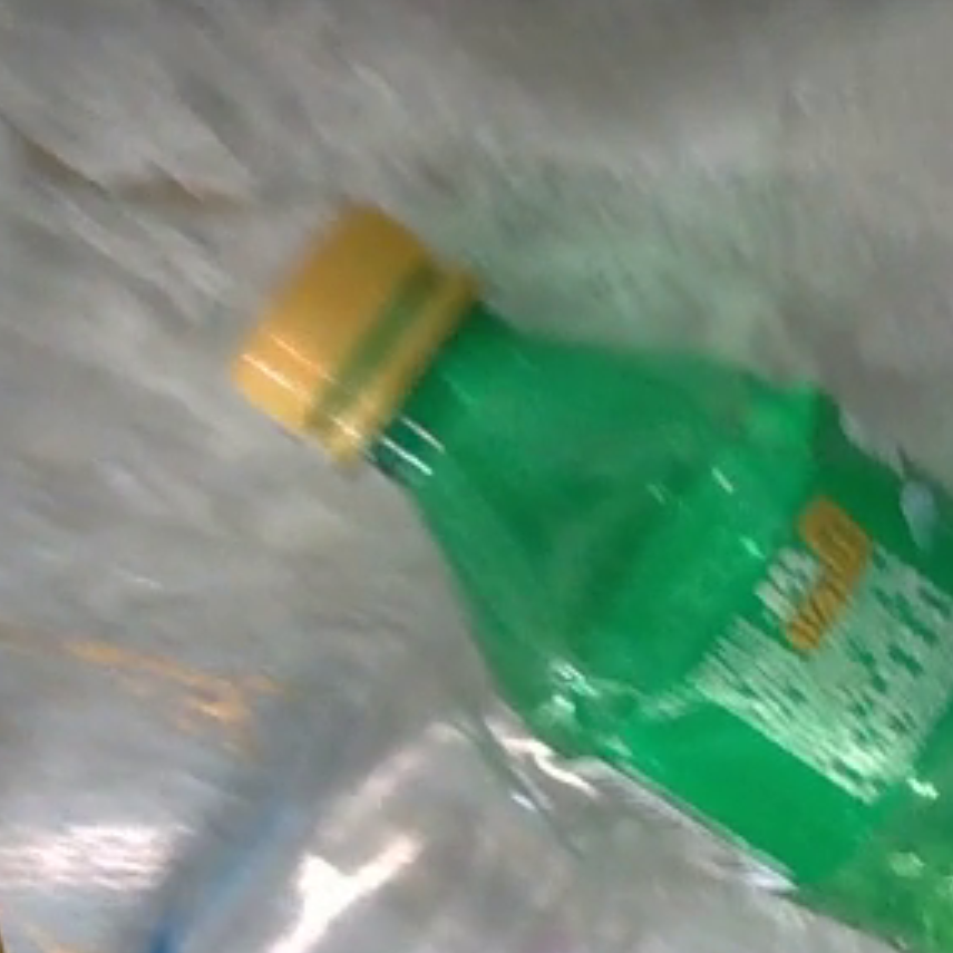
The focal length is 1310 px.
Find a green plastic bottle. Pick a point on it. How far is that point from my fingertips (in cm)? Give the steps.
Where the fingertips would meet: pixel (651, 930), depth ~ 9.3 cm
Green plastic bottle: pixel (723, 600), depth ~ 15.2 cm
Ahead = object depth - fingertip depth = 15.2 - 9.3 = 5.9 cm
Right of the fingertips ~ 0.9 cm
Down from the fingertips ~ -1.6 cm
Straight-line distance = sqrt(ahead**2 + right**2 + down**2) = sqrt(5.9**2 + 0.9**2 + (-1.6)**2) = 6.2 cm
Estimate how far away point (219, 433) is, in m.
0.199
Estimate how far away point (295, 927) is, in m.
0.212
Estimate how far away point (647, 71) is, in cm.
19.6
